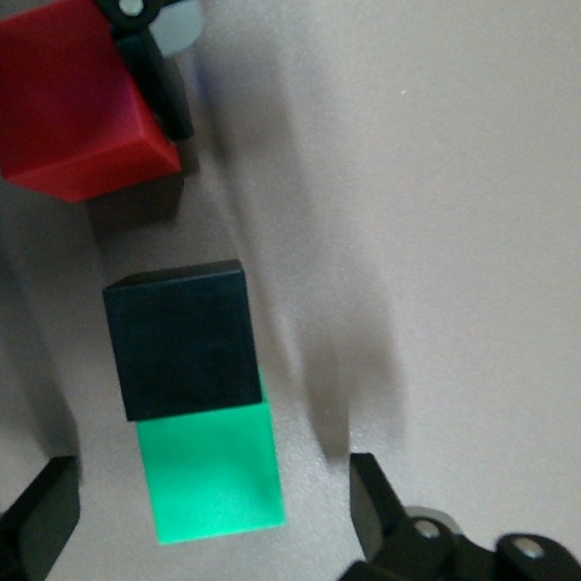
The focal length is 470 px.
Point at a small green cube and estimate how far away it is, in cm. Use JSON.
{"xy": [214, 478], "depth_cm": 11.8}
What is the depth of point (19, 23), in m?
0.106
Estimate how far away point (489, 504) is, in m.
0.161
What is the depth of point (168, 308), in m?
0.103
